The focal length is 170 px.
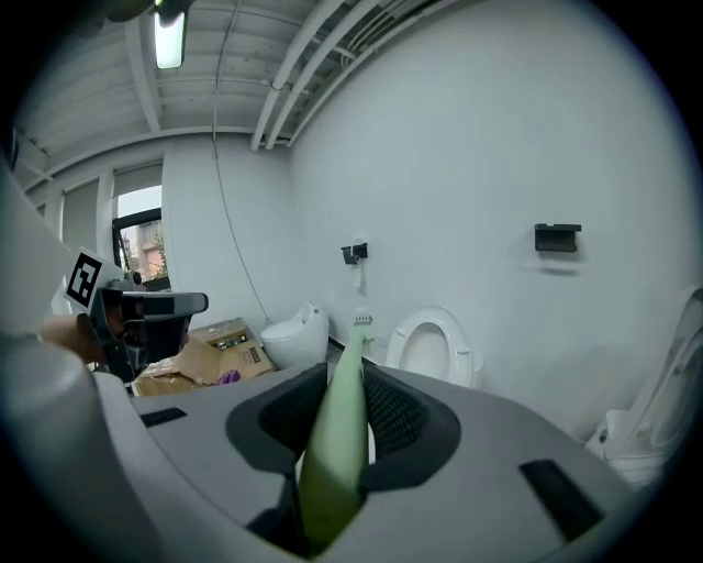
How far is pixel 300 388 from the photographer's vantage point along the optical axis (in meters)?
0.081

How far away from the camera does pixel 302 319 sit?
5.298ft

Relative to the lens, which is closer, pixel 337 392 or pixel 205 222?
pixel 337 392

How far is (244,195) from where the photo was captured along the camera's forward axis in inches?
63.64

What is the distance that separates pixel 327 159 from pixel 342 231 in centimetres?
69.7

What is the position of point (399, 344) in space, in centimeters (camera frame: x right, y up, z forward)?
(21.6, -26.0, 67.1)

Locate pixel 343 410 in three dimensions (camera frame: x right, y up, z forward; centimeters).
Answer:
(-0.3, -7.7, 8.7)

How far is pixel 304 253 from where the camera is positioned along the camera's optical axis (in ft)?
6.432

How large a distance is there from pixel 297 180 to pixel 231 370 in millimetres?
2032

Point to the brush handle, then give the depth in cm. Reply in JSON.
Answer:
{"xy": [338, 423], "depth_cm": 7.7}

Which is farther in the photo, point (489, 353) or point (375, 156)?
point (375, 156)

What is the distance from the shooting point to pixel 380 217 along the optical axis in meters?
1.032

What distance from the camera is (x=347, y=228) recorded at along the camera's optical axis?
130.1 centimetres

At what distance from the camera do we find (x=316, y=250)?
1741 mm

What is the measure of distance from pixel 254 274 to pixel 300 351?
1031 mm

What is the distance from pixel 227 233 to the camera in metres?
1.553

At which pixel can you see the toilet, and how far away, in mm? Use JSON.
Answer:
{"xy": [434, 343], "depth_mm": 600}

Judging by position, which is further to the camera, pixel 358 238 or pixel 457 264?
pixel 358 238

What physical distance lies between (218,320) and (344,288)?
143.8 centimetres
